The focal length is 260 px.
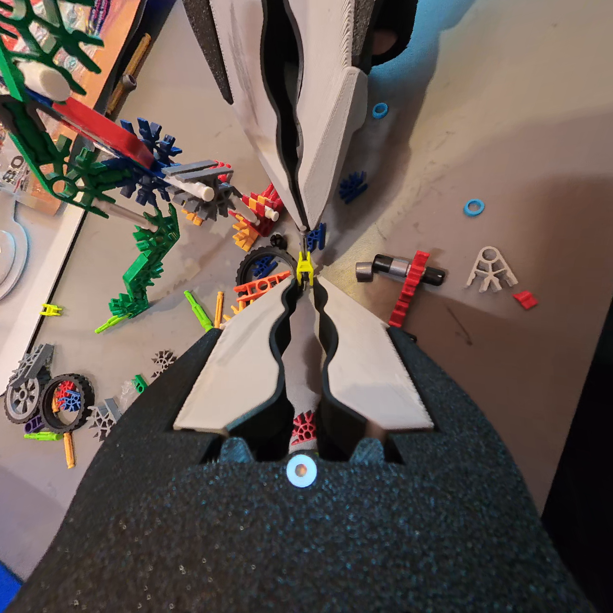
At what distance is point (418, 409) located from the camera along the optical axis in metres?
0.067

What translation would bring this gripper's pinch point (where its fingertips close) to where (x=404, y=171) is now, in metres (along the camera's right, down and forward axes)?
(0.061, -0.069, 0.009)

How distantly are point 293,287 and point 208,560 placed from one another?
0.318 feet

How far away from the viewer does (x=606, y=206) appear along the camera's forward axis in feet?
0.421

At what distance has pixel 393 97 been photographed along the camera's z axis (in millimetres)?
171

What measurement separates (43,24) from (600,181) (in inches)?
8.84

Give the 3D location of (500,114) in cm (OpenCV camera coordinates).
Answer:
(11.3, -11.2, 15.0)

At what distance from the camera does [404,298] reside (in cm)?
13.8

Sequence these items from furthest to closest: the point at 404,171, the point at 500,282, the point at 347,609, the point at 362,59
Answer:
the point at 404,171 → the point at 500,282 → the point at 362,59 → the point at 347,609

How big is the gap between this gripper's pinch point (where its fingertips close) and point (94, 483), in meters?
0.120

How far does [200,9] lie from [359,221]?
0.385 feet

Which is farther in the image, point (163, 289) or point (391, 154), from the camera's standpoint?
point (163, 289)

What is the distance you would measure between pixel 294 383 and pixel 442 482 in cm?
11.0

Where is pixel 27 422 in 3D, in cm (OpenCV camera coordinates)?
(-22.1, 9.2, 20.4)

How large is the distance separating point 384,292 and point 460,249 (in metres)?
0.047

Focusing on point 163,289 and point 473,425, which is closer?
point 473,425

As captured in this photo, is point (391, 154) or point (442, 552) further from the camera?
point (391, 154)

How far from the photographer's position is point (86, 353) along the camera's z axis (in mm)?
208

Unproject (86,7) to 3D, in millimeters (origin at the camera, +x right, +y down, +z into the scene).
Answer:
(-227, -308, 265)

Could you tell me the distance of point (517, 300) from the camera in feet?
0.434

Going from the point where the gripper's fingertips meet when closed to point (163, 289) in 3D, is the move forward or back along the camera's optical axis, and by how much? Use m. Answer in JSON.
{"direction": "forward", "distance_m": 0.046}

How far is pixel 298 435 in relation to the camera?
0.483 feet

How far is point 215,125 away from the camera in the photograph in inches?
8.31

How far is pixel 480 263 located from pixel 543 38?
0.142 meters

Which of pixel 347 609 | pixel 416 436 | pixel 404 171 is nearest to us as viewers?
pixel 347 609

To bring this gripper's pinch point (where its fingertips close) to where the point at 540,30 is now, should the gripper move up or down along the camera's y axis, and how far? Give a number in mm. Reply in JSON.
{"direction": "up", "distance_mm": 147}

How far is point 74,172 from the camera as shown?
105mm
